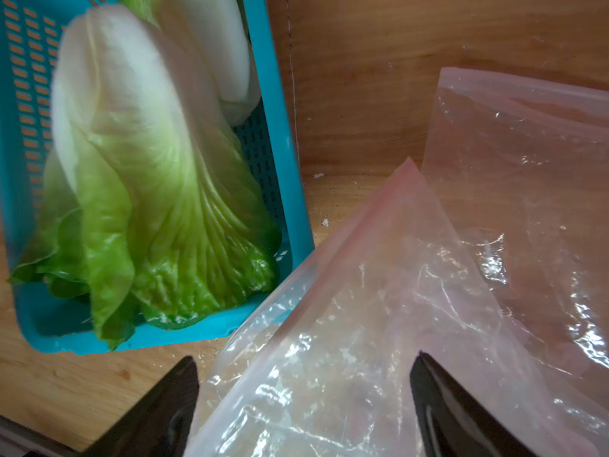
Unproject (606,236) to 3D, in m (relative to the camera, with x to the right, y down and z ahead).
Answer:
(0.218, 0.005, 0.182)

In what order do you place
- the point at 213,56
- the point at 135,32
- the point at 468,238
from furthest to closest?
the point at 468,238
the point at 213,56
the point at 135,32

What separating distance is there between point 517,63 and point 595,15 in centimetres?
5.6

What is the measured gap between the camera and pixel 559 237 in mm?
190

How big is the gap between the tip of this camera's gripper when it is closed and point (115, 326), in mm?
102

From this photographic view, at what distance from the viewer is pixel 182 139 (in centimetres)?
13.9

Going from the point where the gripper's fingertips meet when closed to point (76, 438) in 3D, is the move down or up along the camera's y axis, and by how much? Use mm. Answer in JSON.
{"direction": "down", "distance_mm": 215}

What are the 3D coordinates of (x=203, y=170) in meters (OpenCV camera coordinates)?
(-0.056, -0.030, 0.142)

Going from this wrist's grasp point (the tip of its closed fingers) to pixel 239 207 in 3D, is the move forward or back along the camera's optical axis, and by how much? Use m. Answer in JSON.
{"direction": "forward", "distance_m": 0.058}

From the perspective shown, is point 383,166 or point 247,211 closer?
point 247,211

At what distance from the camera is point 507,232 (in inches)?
7.87

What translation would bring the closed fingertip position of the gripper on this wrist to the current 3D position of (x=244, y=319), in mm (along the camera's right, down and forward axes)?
(-37, 1, 57)

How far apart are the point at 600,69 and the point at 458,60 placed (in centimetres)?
9.5

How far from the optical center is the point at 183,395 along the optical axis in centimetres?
8.7

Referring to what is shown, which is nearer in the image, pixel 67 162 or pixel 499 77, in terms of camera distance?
pixel 67 162

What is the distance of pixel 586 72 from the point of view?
184 mm

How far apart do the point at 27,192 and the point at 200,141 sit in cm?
16.5

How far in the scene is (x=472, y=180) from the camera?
20.6 cm

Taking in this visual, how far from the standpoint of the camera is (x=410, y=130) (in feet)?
0.718

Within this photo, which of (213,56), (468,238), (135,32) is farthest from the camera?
(468,238)

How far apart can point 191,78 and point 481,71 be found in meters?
0.220

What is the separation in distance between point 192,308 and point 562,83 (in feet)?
0.963

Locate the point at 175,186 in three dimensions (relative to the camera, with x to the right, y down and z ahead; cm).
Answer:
(-7.1, -2.2, 14.1)

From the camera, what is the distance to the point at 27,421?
384 millimetres

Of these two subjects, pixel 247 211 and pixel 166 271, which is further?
pixel 247 211

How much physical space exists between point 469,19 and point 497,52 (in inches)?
1.36

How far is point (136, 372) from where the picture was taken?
0.320 meters
